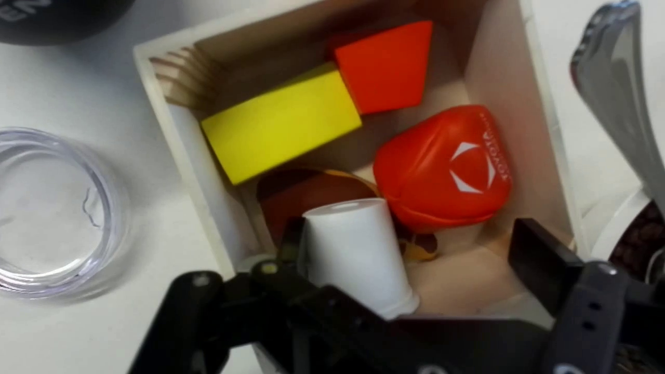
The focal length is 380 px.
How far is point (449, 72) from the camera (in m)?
0.19
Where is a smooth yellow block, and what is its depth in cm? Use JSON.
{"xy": [276, 126], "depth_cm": 15.5}
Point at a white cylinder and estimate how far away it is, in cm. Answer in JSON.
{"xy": [356, 264], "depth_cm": 14.9}
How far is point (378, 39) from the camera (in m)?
0.15
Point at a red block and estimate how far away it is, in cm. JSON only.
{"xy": [382, 61], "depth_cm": 15.0}
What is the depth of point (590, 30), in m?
0.10
